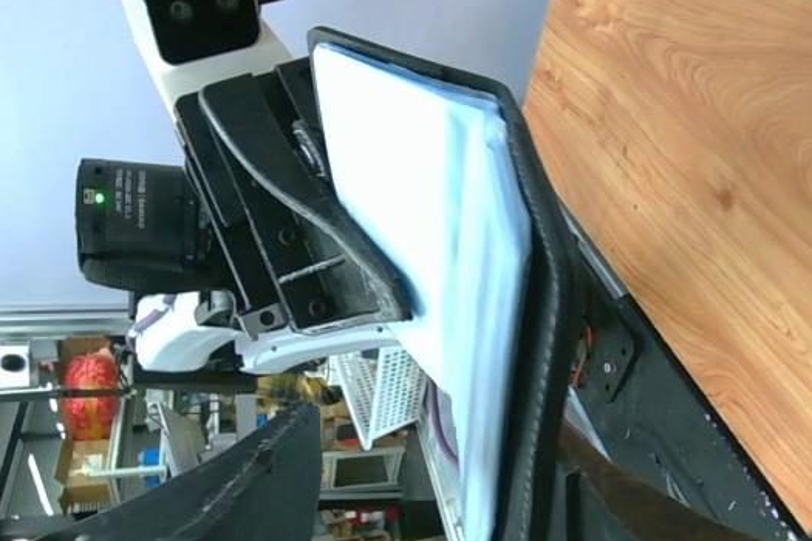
Input: Along the viewing direction, how far away is the black cover at <549, 323>? [mm] A rough figure will do. Answer in JSON.
Output: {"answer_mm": 96}
Input: Say whether the arm needs to shift left or right to align with the black cover at <549, 323>. Answer in JSON.
Output: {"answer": "right"}
